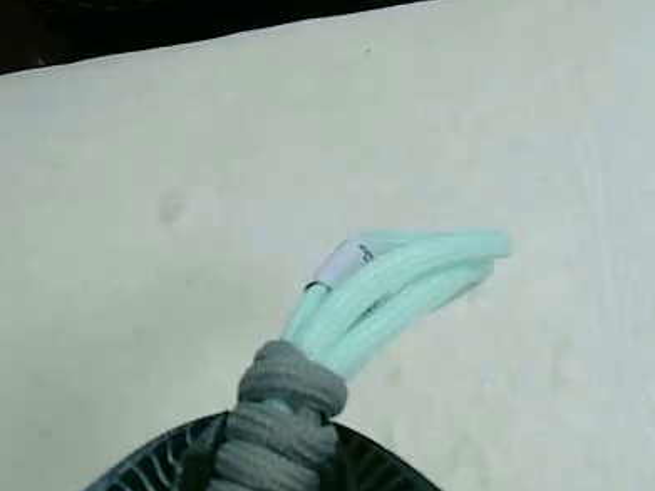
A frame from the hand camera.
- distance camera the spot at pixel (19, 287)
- 35.2 cm
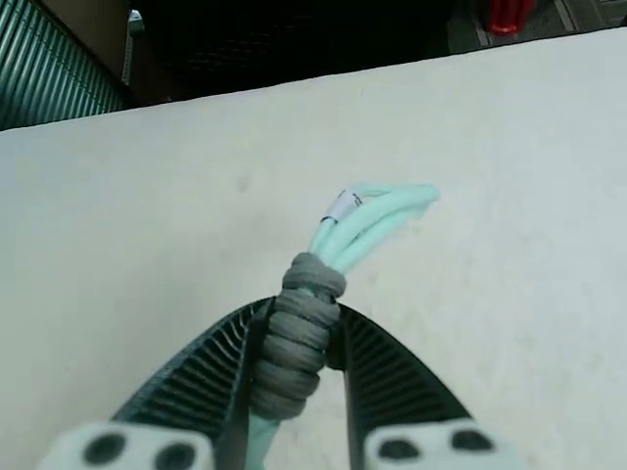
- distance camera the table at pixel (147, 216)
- 36.8 cm
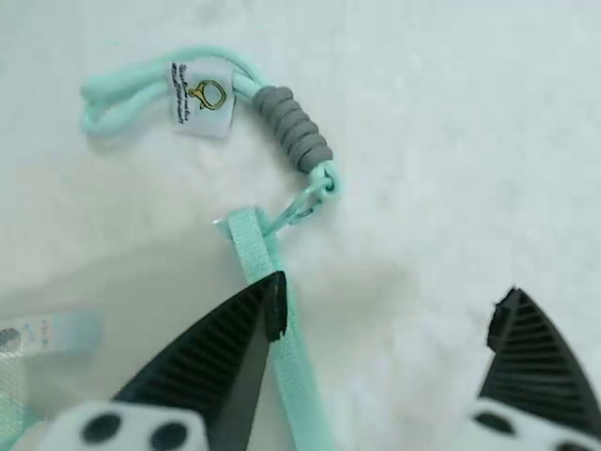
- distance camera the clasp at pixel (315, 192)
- 17.0 cm
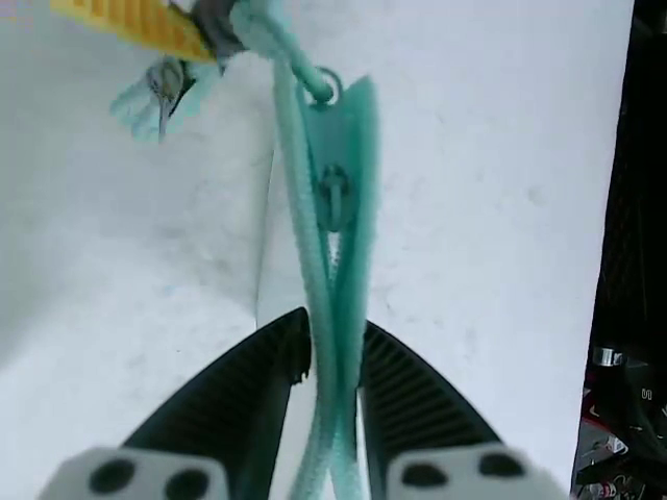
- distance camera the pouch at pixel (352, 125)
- 12.8 cm
